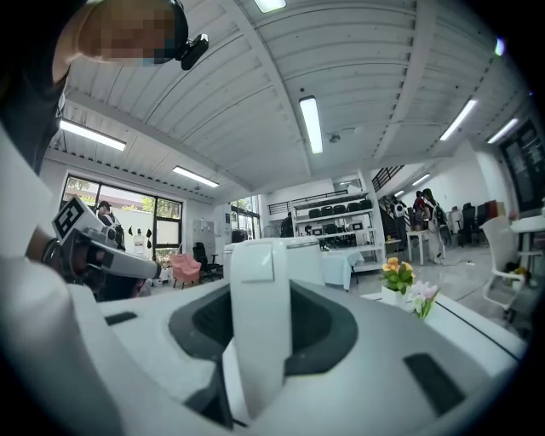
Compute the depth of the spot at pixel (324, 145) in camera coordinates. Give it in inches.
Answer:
Around 97.1 inches
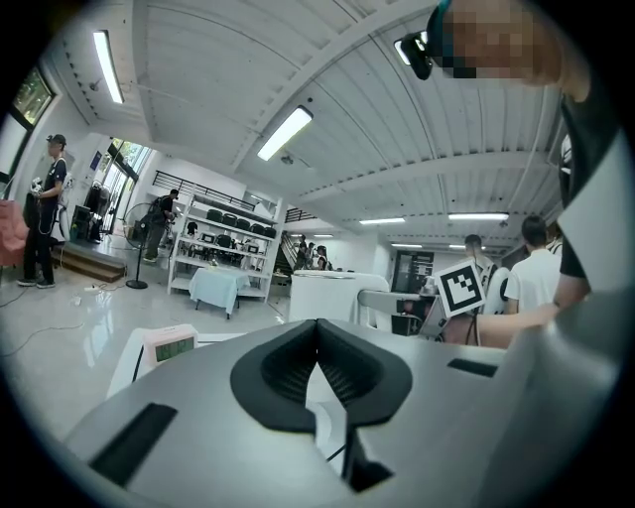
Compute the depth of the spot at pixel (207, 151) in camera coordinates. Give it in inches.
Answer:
Around 95.7 inches
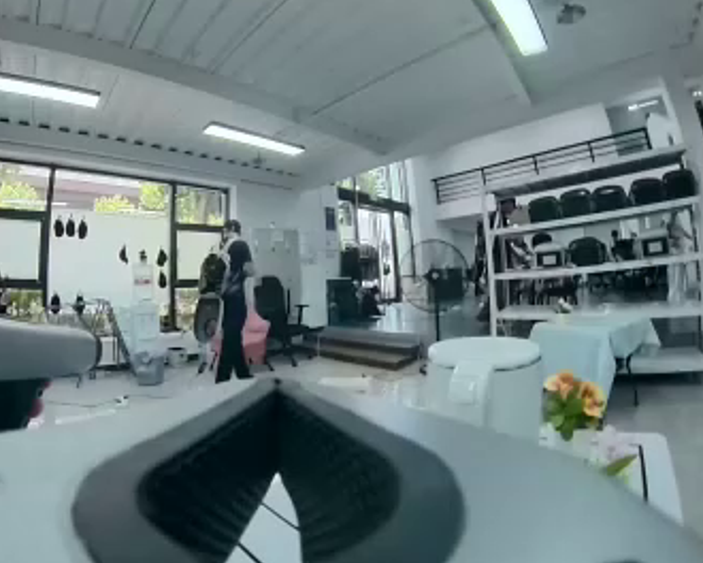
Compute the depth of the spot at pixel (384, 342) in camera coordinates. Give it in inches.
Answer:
Around 163.4 inches
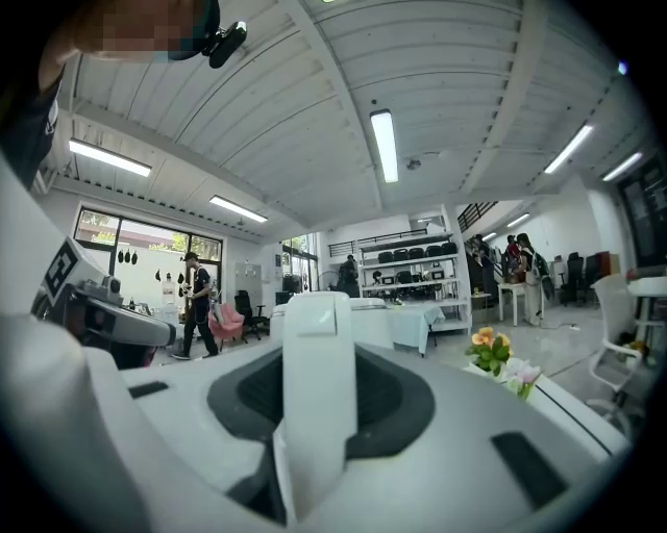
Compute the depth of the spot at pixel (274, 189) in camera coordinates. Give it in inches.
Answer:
Around 105.3 inches
